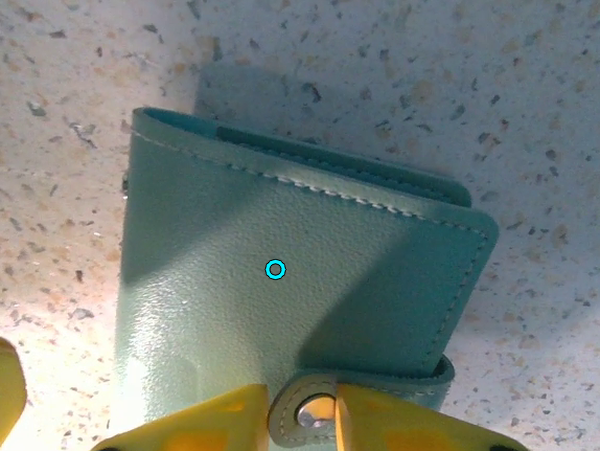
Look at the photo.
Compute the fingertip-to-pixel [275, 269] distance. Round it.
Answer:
Around 3 cm
